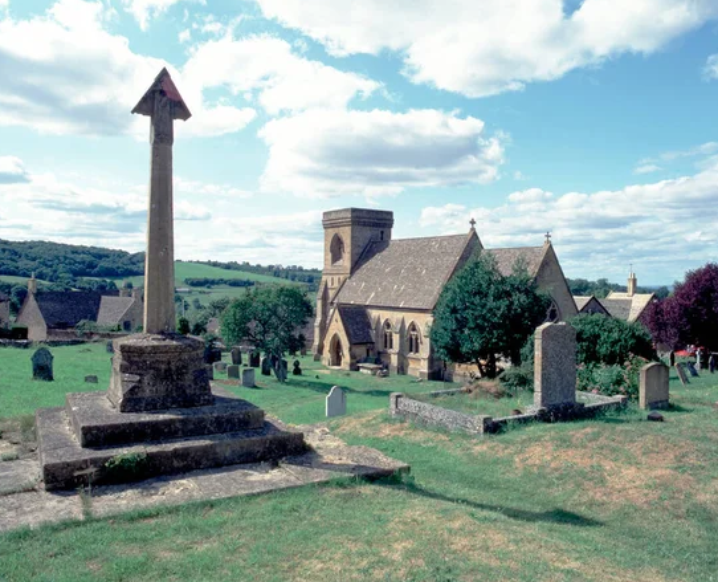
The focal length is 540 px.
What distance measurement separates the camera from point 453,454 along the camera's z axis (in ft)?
43.1

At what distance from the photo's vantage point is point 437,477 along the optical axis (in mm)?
10868

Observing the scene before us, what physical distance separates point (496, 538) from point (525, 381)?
1528cm

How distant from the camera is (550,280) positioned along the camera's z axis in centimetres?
3446

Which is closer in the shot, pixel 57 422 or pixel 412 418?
pixel 57 422

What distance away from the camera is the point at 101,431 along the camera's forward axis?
8.05 meters

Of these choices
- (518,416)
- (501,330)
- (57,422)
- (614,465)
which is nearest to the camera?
(57,422)

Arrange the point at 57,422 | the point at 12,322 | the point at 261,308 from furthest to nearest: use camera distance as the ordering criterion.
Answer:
the point at 12,322 > the point at 261,308 > the point at 57,422

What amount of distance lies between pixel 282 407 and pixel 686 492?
14.8 metres

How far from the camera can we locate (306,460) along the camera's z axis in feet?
27.9

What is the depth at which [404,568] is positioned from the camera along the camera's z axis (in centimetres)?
518

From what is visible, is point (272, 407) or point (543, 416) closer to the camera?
point (543, 416)

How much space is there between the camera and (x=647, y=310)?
1690 inches

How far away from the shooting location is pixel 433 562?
530 centimetres

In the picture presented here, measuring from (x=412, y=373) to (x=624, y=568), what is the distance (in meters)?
31.9

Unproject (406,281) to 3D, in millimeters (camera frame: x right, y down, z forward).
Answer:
(3487, -684, 40356)

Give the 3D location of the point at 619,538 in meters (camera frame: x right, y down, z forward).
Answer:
(3.76, 3.58, 7.95)

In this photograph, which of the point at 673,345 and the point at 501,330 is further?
the point at 673,345

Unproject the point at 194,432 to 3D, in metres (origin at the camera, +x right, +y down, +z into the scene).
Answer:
(-2.62, 2.25, 8.68)

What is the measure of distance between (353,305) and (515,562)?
37.3 m

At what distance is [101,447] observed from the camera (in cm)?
799

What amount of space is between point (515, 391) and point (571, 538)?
1319 cm

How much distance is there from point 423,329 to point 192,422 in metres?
29.3
